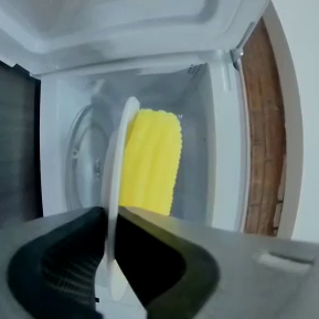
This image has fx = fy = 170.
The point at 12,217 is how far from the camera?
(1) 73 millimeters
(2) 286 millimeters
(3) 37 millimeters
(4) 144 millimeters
4
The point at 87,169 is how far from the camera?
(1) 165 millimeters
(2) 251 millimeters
2
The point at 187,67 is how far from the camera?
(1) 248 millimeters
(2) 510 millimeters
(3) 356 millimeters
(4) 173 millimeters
4
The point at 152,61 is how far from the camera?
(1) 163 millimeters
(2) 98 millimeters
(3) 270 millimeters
1
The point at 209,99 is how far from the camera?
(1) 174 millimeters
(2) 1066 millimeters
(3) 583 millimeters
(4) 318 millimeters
1
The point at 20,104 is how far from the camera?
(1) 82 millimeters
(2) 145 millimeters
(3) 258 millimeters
2
